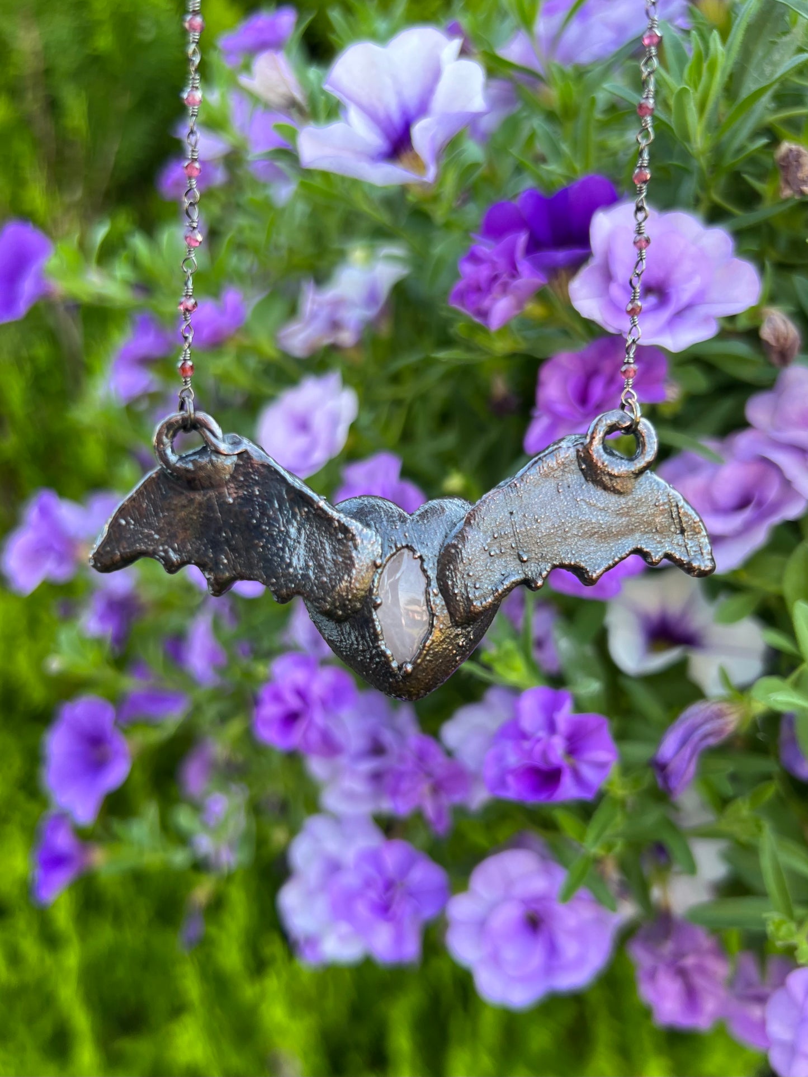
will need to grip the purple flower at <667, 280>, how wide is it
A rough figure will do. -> roughly 25 mm
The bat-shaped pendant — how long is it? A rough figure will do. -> roughly 78 mm
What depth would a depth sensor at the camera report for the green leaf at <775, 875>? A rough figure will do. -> roughly 183 mm
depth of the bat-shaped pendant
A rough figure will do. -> roughly 163 mm
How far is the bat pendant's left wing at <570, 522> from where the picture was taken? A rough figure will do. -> roughly 160 mm
